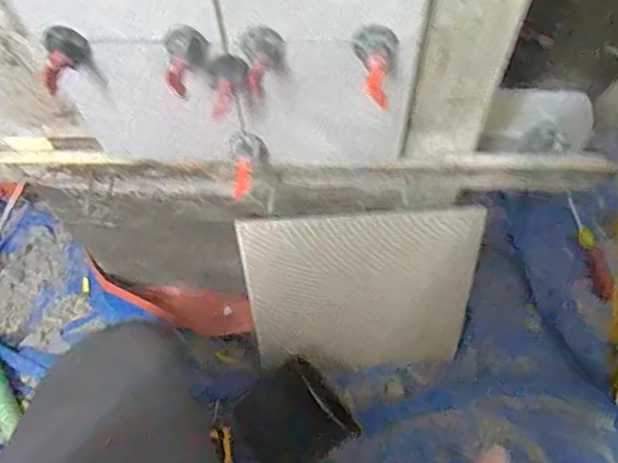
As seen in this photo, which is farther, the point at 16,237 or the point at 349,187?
the point at 16,237

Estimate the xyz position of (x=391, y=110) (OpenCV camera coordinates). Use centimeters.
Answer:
(7.4, -10.9, 46.9)

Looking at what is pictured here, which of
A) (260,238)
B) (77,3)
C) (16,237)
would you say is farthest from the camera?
(16,237)

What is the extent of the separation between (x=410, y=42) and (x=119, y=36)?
0.224 m

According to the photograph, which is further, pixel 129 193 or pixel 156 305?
pixel 156 305

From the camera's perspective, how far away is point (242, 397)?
783mm

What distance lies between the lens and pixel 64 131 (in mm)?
527

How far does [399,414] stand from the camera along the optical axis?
78.8 centimetres

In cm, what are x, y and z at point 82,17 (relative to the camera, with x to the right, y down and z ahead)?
(-17.2, -16.2, 39.9)

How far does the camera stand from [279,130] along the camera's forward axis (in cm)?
48.9

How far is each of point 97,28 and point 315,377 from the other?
21.85 inches

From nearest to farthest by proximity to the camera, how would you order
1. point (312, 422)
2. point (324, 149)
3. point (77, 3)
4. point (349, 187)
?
point (77, 3) < point (324, 149) < point (349, 187) < point (312, 422)

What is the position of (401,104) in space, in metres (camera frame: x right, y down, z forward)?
(0.081, -0.111, 0.455)

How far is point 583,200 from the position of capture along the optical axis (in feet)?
2.850

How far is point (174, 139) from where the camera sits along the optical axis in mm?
513

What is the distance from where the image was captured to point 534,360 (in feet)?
2.646

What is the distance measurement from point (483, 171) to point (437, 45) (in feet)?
0.537

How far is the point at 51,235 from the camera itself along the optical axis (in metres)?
0.944

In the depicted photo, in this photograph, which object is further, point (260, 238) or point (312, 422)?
point (312, 422)

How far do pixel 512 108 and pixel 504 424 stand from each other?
0.551m

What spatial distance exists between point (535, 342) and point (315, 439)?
0.374 meters

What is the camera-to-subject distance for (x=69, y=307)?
0.866 m

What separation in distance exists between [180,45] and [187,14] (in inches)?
1.02
